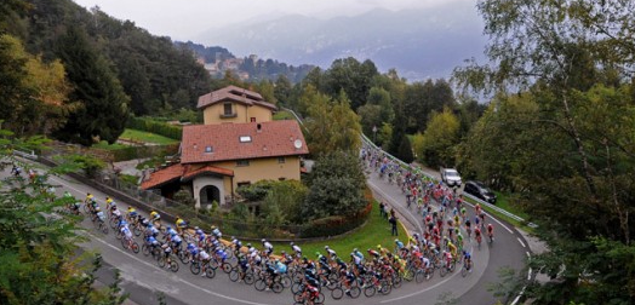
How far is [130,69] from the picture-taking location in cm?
7241

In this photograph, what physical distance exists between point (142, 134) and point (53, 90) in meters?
23.2

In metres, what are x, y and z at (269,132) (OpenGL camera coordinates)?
(-3.54, 1.47, -35.98)

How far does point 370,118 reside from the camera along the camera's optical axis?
2843 inches

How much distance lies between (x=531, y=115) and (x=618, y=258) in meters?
4.80

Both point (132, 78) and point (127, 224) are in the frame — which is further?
point (132, 78)

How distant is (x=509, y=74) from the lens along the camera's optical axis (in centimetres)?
1431

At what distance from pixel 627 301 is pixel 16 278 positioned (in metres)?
11.3

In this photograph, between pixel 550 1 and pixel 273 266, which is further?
pixel 273 266

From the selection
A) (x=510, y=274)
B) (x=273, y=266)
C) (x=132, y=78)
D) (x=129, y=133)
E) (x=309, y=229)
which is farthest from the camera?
(x=132, y=78)

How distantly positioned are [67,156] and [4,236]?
2.93 metres

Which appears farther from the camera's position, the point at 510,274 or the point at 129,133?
the point at 129,133

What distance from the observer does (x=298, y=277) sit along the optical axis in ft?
63.4

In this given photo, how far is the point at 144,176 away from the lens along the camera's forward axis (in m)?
34.5

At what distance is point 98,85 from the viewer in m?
39.3

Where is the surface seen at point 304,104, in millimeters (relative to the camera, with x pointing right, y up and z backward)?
(-1795, 6657, -68154)

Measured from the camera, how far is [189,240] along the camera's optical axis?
73.7 ft

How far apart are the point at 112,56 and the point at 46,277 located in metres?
75.2

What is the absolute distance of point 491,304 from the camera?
19.7 metres

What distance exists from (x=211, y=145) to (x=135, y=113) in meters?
42.9

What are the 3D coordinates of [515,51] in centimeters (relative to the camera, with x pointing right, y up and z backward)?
(563, 288, -1416)

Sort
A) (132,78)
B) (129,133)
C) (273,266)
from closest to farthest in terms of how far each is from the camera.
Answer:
(273,266)
(129,133)
(132,78)

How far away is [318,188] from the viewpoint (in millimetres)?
29283
